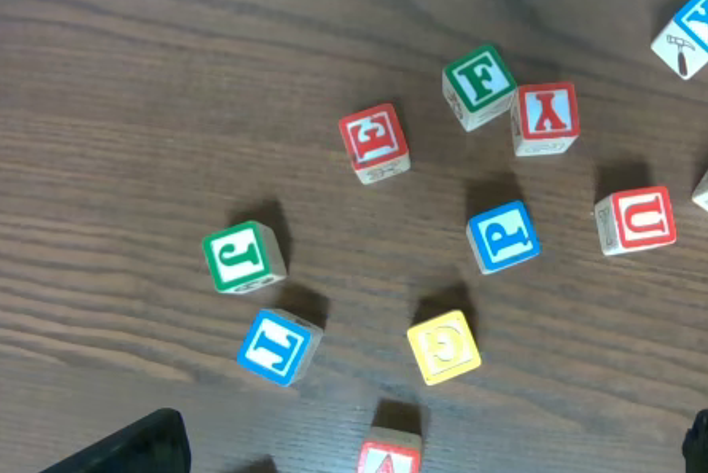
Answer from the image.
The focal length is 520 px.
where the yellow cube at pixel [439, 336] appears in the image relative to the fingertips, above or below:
Above.
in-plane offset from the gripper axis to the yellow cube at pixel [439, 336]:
0.5 cm right and 7.9 cm down.
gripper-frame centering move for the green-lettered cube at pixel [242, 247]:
9.7 cm left and 4.0 cm down.
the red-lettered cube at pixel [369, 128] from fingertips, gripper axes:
3.2 cm left, 1.3 cm up and 20.3 cm forward.
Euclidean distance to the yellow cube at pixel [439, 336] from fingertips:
16.6 cm.
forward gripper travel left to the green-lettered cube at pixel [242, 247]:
17.0 cm.
